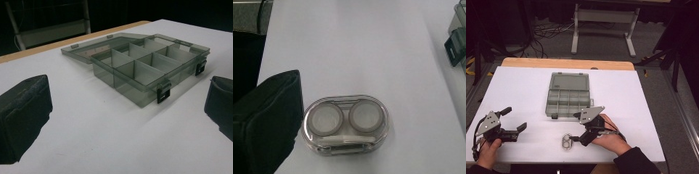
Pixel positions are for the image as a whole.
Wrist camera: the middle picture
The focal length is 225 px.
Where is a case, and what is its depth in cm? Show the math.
Pixel: (347, 123)
Endpoints: (342, 95), (346, 153)
Size in pixels = sqrt((346 - 342)^2 + (153 - 95)^2) = 58 px
Real size: about 4.2 cm
Distance = focal length * real size / size in pixels = 225 * 4.2 / 58 = 16.3 cm
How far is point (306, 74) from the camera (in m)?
0.203
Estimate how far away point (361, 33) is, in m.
0.235
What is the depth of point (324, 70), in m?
0.207
